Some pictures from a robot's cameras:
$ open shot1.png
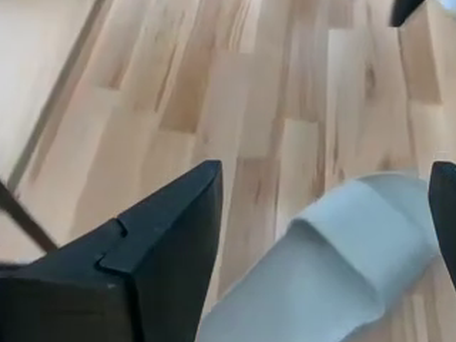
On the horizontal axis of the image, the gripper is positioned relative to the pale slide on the left.
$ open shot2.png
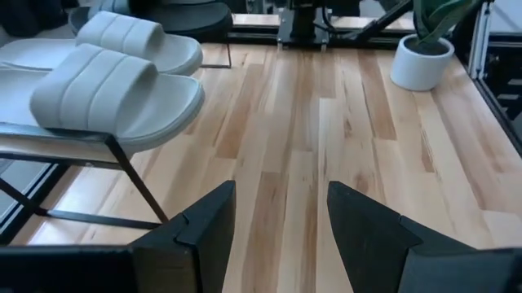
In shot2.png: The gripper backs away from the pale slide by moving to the right.
